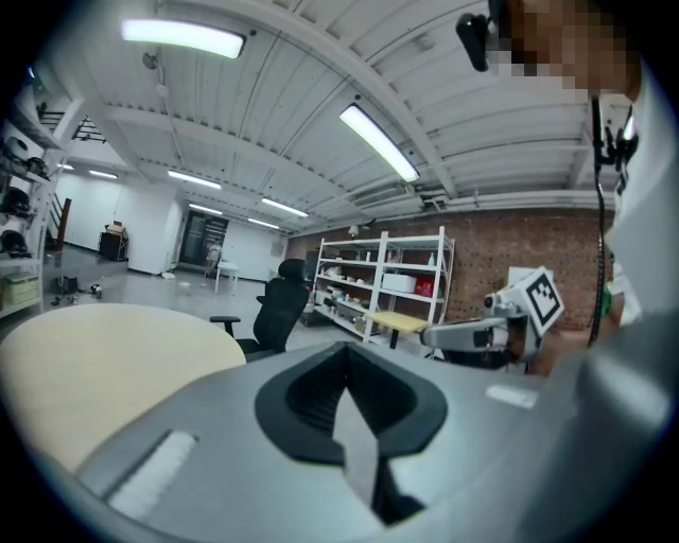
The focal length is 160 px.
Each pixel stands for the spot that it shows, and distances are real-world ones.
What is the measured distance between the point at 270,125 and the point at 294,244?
489.0 centimetres

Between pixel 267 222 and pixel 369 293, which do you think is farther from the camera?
pixel 267 222

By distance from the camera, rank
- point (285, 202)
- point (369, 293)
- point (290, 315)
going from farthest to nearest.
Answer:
point (285, 202) > point (369, 293) > point (290, 315)

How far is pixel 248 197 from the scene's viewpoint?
353.6 cm

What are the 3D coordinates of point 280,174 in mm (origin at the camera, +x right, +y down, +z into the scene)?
(-1143, -1683, 2741)

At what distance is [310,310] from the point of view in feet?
10.624

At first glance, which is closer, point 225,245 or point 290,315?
point 290,315

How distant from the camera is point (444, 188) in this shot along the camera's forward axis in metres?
2.188

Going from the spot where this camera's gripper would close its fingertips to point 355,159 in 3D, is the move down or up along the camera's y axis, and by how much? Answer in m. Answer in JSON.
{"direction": "up", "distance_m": 1.565}

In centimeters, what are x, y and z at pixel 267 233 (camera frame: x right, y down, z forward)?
(-270.5, -105.6, 563.3)

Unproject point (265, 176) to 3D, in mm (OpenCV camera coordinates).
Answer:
(-1510, -1737, 2849)

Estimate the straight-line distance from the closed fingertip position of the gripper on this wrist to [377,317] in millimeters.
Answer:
1738

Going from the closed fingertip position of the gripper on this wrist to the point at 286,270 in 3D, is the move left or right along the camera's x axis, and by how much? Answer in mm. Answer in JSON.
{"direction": "left", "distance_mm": 405}

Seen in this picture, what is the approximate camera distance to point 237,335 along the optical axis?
1.911 m

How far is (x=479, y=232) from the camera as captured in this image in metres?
1.912

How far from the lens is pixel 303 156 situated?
2.178 m

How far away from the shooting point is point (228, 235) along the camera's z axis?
4937 millimetres

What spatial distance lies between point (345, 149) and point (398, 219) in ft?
5.646

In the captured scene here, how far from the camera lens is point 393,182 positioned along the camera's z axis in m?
2.460

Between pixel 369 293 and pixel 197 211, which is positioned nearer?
pixel 369 293

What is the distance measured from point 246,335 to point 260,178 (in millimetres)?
3005

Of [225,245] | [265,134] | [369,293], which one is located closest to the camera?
[265,134]

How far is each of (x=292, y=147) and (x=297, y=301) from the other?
7.279 ft

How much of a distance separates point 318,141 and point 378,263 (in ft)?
6.548

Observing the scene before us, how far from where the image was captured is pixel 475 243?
6.345 feet

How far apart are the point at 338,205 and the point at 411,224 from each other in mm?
1828

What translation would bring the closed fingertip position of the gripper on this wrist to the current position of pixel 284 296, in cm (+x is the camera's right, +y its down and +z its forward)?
(-40.2, 19.2, 97.8)
